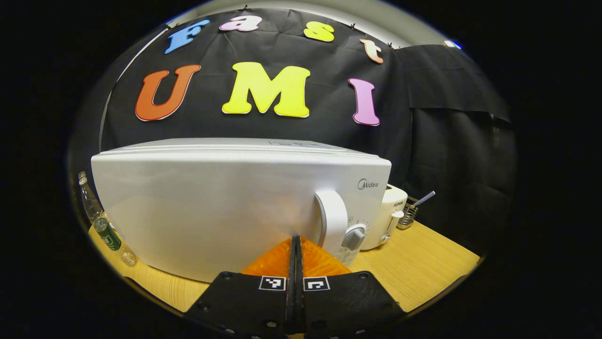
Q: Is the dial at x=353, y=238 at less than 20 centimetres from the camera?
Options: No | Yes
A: Yes
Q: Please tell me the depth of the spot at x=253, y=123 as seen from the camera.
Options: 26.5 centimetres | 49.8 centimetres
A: 49.8 centimetres
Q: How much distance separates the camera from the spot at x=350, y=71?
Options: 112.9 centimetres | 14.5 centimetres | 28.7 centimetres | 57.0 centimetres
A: 57.0 centimetres
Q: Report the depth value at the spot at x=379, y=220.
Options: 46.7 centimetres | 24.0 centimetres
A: 24.0 centimetres
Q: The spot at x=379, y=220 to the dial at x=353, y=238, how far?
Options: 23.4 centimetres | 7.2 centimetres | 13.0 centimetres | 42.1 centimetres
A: 13.0 centimetres
